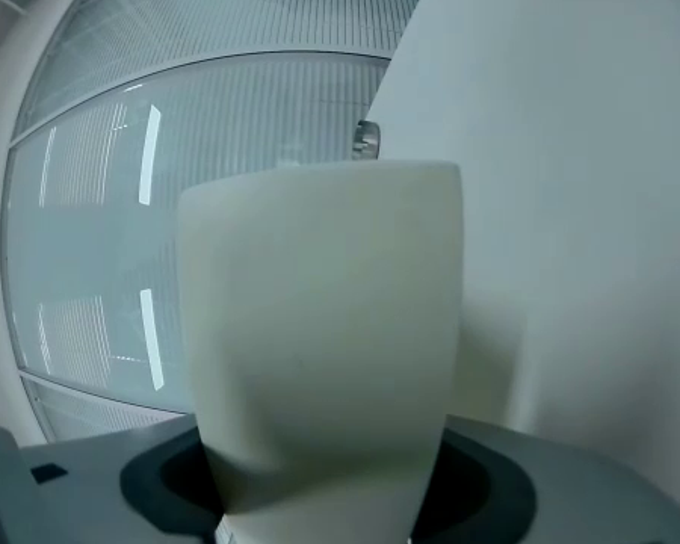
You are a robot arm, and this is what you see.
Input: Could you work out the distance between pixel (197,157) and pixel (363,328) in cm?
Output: 64.9 cm
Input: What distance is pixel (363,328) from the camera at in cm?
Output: 5.0 cm
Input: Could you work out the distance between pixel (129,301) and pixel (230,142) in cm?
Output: 51.0 cm
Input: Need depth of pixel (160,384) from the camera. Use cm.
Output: 50.7 cm
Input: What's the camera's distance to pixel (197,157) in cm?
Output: 49.3 cm
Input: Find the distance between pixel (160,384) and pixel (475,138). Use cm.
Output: 84.7 cm
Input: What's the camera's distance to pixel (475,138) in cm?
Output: 16.4 cm
